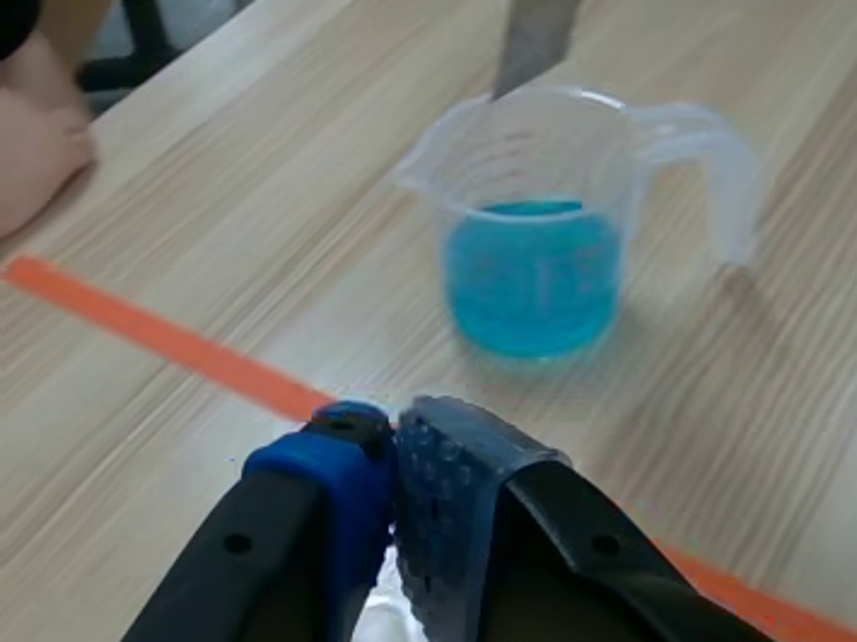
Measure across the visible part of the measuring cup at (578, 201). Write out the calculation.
True size ≈ 12.3 cm
Edge pixels: (442, 258), (739, 135)
Size in pixels = sqrt((739 - 442)^2 + (258 - 135)^2) = 321 px
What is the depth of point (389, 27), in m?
0.632
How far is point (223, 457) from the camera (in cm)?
40.9
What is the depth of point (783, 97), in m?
0.515
